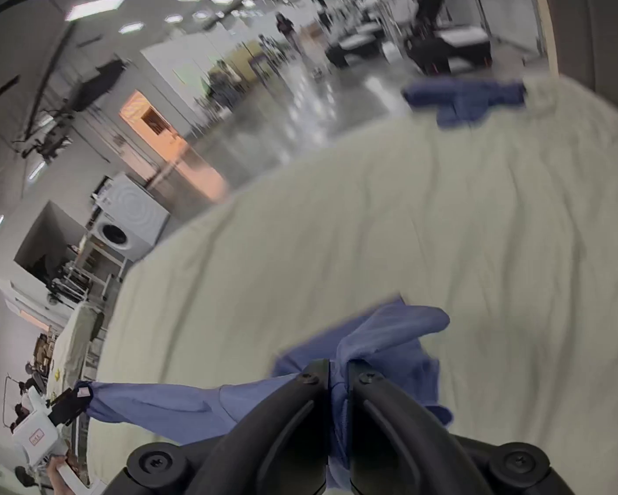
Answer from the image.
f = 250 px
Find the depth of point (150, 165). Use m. 6.101 meters
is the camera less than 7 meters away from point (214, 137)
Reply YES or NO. YES
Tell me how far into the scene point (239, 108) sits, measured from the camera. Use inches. 203.3 inches
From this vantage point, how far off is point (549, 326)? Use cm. 16.9 centimeters
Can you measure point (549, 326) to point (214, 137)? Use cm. 555.4 centimeters
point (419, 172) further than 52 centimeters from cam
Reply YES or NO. NO
